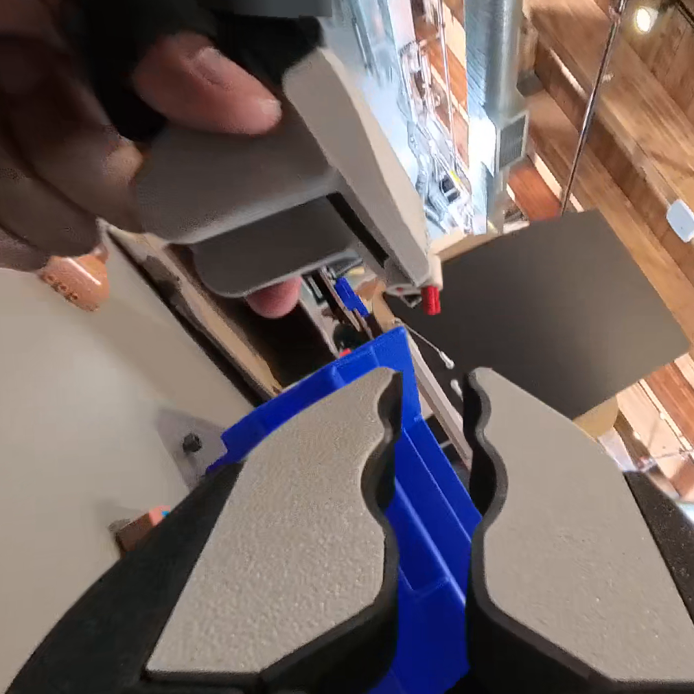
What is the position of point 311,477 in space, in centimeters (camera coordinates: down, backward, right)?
(2.2, -9.2, -0.5)

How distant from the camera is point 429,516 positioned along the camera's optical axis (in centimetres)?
55.9

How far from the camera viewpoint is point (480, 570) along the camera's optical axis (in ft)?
0.23

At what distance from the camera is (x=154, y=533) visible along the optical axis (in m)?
0.08

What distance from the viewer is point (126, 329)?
38.9cm

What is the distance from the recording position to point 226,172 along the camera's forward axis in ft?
0.46

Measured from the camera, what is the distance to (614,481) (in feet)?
0.28

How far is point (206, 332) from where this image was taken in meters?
0.51

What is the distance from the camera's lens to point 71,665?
0.214ft

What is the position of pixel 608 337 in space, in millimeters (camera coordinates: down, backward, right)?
(-11, -772, 388)

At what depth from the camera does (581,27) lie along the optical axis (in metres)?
3.93
